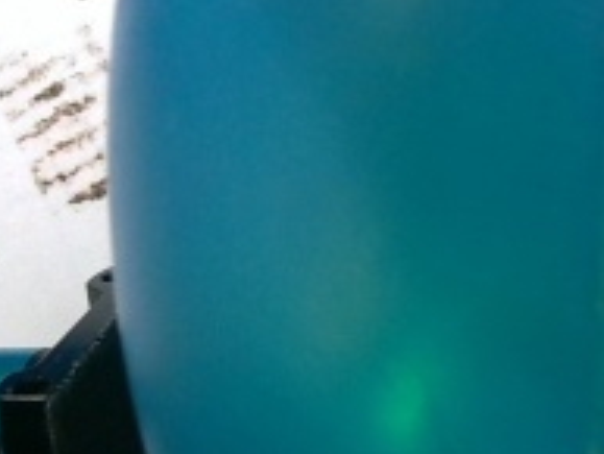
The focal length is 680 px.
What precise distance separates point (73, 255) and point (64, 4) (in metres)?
0.106

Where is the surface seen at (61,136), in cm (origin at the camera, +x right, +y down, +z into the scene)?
(-8.1, -3.1, 24.1)

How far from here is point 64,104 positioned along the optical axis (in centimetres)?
24.7

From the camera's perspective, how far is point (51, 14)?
0.874ft

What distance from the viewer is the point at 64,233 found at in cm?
22.4

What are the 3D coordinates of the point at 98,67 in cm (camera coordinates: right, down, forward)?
(-7.2, -5.7, 25.3)

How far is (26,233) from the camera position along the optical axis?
0.739ft

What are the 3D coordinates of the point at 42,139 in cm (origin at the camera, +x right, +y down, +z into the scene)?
(-8.7, -3.0, 24.1)

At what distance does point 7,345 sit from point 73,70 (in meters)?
0.102

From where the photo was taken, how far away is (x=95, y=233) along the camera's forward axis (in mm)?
223

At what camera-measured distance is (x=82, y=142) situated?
23.9 centimetres

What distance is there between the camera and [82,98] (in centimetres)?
24.8

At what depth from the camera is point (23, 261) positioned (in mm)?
221

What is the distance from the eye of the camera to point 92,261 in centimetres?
21.9
